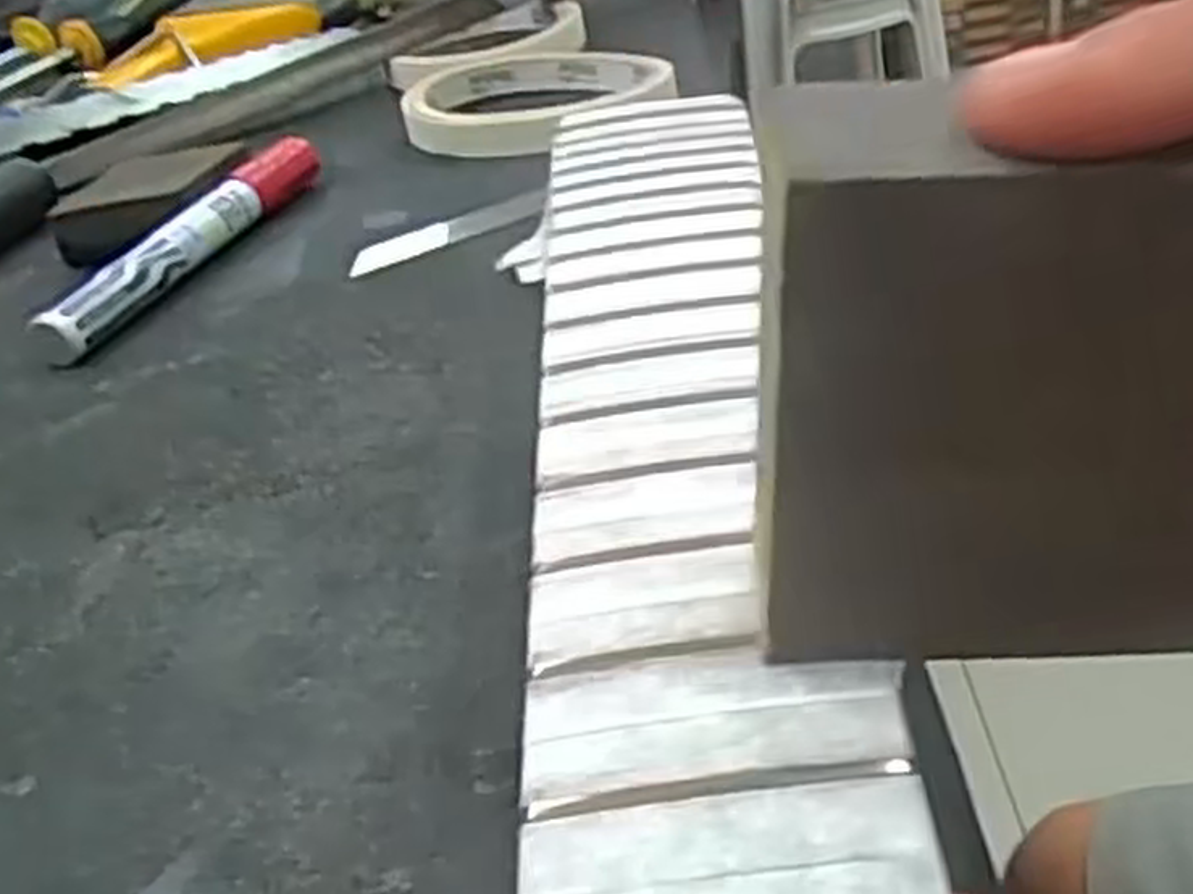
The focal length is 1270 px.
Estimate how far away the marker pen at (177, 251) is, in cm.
39.0
